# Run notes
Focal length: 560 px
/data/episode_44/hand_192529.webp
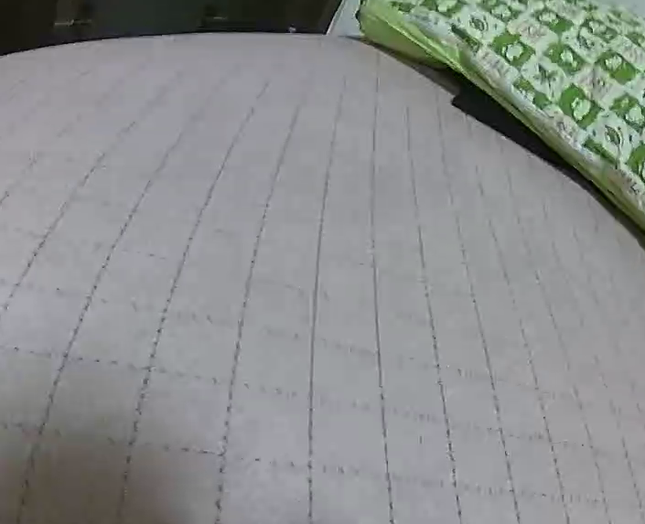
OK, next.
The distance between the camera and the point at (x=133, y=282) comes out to 28.4 cm.
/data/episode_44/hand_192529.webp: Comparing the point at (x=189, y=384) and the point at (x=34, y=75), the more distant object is the point at (x=34, y=75).
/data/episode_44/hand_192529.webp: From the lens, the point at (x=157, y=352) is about 25.5 cm away.
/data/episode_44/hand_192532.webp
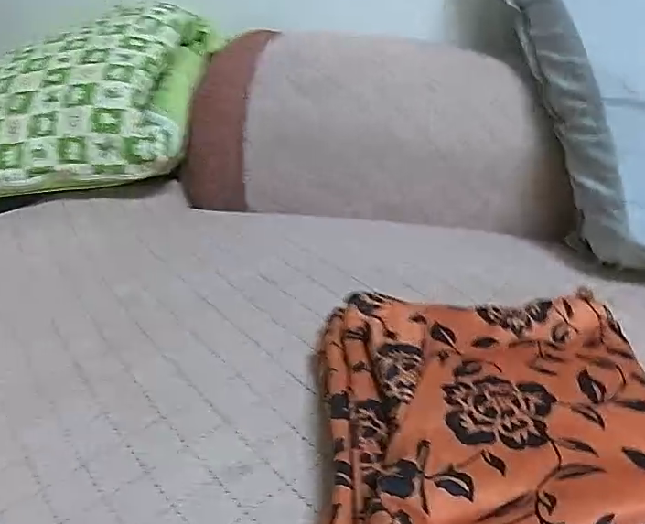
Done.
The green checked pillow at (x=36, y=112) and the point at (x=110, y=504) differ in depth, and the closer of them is the point at (x=110, y=504).
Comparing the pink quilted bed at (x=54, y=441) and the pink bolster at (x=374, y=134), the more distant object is the pink bolster.
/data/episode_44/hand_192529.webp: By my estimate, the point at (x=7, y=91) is 40.5 cm from the camera.
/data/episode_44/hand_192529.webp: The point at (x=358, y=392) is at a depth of 27.4 cm.
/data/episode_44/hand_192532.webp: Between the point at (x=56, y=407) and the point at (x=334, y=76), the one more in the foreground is the point at (x=56, y=407).
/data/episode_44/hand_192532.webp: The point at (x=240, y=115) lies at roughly 72.1 cm from the camera.
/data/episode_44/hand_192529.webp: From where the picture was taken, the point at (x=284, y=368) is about 27.2 cm away.
